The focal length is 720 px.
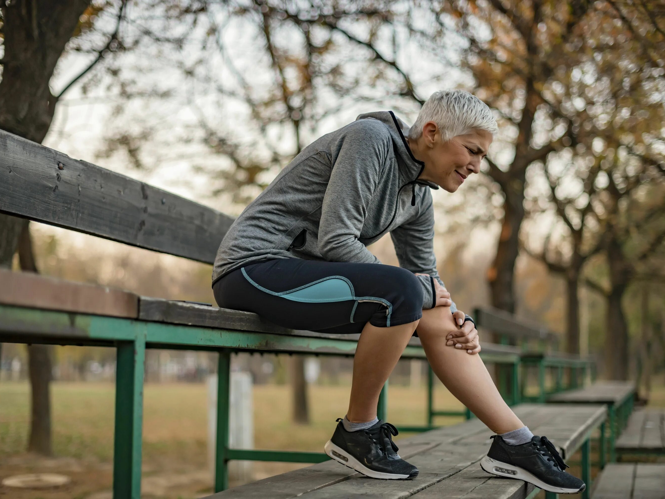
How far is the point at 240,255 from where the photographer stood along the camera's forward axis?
2162 millimetres

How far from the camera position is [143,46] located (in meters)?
6.97

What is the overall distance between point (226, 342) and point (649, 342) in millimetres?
24844

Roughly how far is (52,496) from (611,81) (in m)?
7.11

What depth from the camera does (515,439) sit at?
2.14 metres

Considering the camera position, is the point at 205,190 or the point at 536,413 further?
the point at 205,190

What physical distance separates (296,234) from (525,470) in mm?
995

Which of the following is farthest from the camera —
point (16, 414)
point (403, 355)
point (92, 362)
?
point (92, 362)

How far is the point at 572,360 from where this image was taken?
11.0 m

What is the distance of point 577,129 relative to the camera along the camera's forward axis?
881 centimetres

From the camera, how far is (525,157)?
10554 mm

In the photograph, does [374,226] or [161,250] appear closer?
[374,226]

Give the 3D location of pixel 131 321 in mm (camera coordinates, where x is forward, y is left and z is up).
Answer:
(1399, 394, -141)

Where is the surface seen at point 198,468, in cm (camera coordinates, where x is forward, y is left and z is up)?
(861, 162, -263)

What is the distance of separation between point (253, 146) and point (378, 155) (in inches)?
347

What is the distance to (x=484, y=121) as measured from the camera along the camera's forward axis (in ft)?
7.41

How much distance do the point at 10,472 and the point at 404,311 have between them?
6222 millimetres

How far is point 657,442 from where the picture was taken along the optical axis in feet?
19.6

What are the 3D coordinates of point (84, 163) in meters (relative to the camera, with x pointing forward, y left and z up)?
(2.50, 0.87, 0.30)

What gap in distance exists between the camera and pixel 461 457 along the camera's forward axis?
2523 mm

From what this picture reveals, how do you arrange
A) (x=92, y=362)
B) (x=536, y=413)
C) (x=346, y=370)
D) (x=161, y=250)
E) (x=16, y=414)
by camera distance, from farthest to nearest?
(x=346, y=370)
(x=92, y=362)
(x=16, y=414)
(x=536, y=413)
(x=161, y=250)

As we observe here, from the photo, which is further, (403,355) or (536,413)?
(536,413)

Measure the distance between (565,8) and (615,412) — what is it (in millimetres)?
4690
